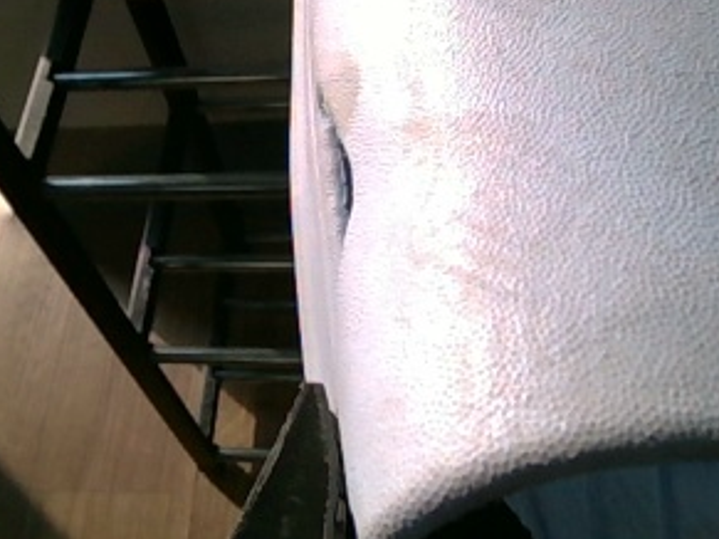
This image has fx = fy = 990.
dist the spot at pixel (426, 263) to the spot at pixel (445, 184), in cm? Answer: 0.7 cm.
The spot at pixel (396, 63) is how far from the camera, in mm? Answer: 90 mm.
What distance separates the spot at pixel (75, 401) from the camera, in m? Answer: 0.749 m.
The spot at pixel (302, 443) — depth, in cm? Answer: 8.2 cm.
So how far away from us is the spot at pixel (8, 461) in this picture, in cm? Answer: 72.7 cm.
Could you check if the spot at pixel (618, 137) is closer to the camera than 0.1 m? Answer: Yep.
